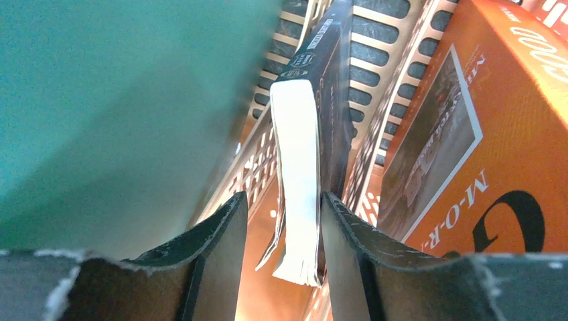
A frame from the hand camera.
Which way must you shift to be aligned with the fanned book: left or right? right
